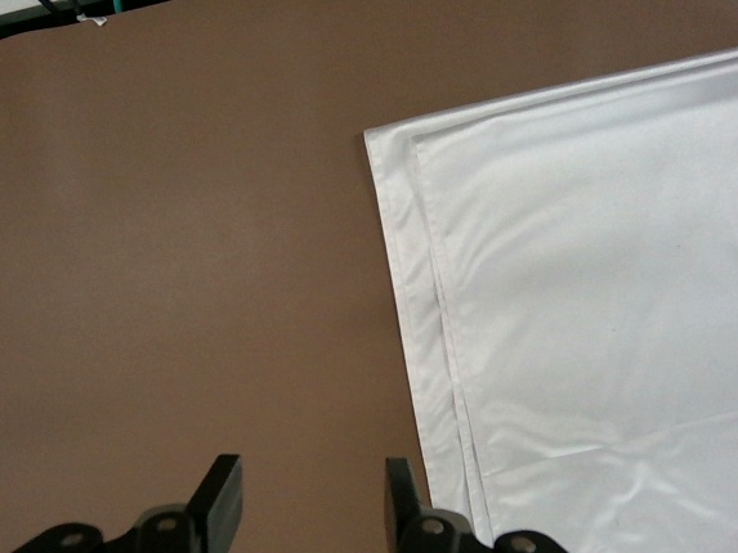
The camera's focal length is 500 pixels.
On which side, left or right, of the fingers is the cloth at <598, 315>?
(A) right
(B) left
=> A
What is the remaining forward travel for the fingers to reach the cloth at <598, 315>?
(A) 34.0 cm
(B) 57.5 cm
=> A
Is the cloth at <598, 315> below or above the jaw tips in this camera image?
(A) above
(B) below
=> A
